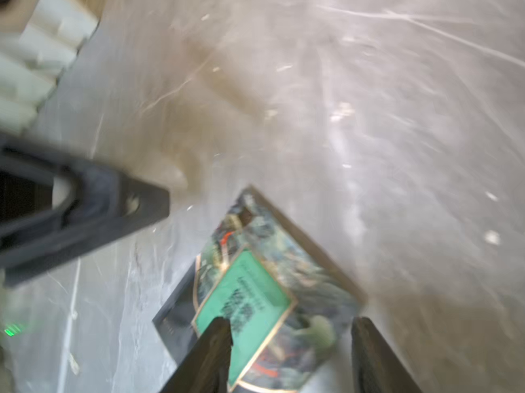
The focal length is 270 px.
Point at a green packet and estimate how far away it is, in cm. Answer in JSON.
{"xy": [254, 280], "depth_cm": 13.9}
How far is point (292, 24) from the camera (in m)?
0.171
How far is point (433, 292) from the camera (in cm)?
10.7
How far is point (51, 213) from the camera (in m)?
0.082
